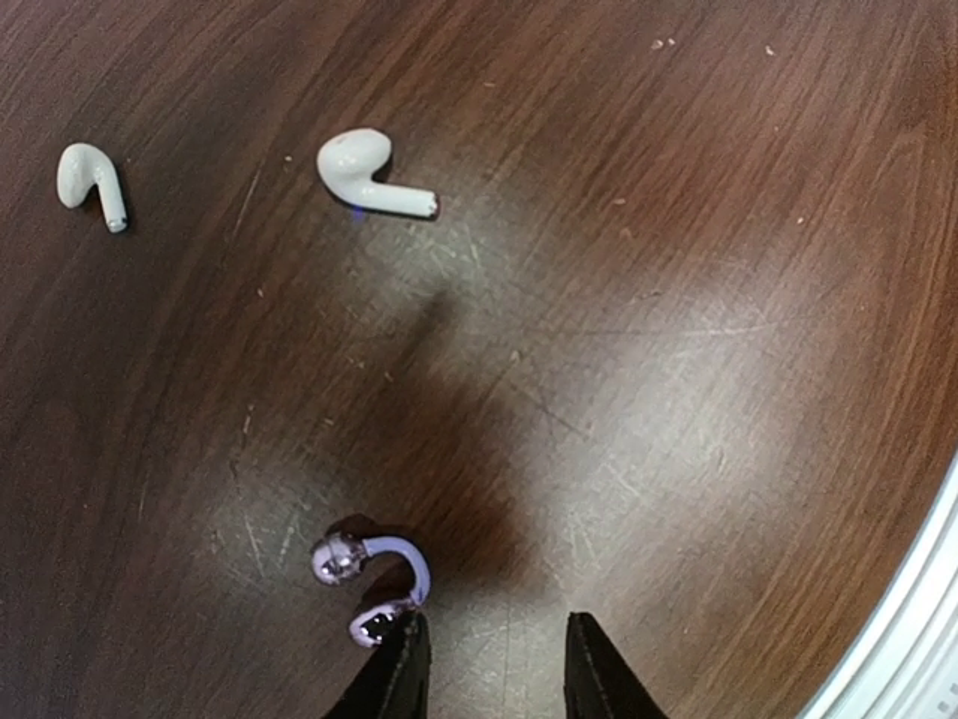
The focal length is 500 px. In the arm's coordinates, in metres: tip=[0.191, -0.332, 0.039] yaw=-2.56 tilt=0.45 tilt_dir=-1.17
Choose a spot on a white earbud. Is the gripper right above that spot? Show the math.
White earbud: at (348, 161)
Spot straight below the gripper: (486, 580)
Offset right in the image ≈ -0.035 m
Offset up in the image ≈ 0.104 m
Image right, in the arm's axes = (cos(yaw), sin(yaw)) = (cos(-2.56), sin(-2.56)) = (-0.836, -0.549)
Image up, in the arm's axes = (-sin(yaw), cos(yaw)) = (0.549, -0.836)
Move = offset right × image right + offset up × image up = -0.035 × (-0.836, -0.549) + 0.104 × (0.549, -0.836) = (0.086, -0.068) m
Target = tip + move = (0.191, -0.332) + (0.086, -0.068) = (0.277, -0.400) m
Distance to move = √(0.086² + (-0.068)²) = 0.110 m
Lined up (within 0.02 m)? 0.110 ≥ 0.02, so no
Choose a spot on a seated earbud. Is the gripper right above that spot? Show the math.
Seated earbud: at (340, 554)
Spot straight below the gripper: (486, 580)
Offset right in the image ≈ -0.037 m
Offset up in the image ≈ 0.009 m
Image right, in the arm's axes = (cos(yaw), sin(yaw)) = (cos(-2.56), sin(-2.56)) = (-0.836, -0.549)
Image up, in the arm's axes = (-sin(yaw), cos(yaw)) = (0.549, -0.836)
Move = offset right × image right + offset up × image up = -0.037 × (-0.836, -0.549) + 0.009 × (0.549, -0.836) = (0.036, 0.013) m
Target = tip + move = (0.191, -0.332) + (0.036, 0.013) = (0.227, -0.319) m
Distance to move = √(0.036² + 0.013²) = 0.038 m
Lined up (within 0.02 m)? 0.038 ≥ 0.02, so no
